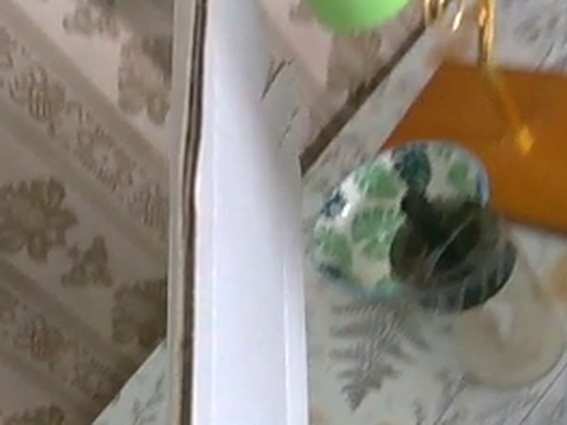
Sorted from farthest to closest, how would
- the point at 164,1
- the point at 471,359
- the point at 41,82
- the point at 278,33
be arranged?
the point at 278,33, the point at 164,1, the point at 41,82, the point at 471,359

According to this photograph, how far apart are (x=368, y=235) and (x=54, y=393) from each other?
28.8 centimetres

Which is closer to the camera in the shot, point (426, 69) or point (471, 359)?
point (471, 359)

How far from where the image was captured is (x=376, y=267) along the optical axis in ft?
2.00

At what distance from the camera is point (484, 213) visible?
0.46m

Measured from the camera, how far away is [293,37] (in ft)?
2.34

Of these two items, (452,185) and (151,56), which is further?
(151,56)

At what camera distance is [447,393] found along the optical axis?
0.53 metres

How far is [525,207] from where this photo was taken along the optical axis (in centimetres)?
57.0

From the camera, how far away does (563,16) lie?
0.69 m

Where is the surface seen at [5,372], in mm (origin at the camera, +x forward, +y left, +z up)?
(640, 222, -128)

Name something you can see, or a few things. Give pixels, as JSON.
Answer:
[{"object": "flat paper box", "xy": [241, 318]}]

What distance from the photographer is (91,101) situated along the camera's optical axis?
62.0 cm

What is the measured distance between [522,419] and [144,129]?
0.34m

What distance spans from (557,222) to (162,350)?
325 millimetres

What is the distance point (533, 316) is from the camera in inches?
18.79

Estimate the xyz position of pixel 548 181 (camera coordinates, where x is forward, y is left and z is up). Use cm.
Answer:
(57.4, -16.8, 1.8)

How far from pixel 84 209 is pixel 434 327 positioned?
0.28m
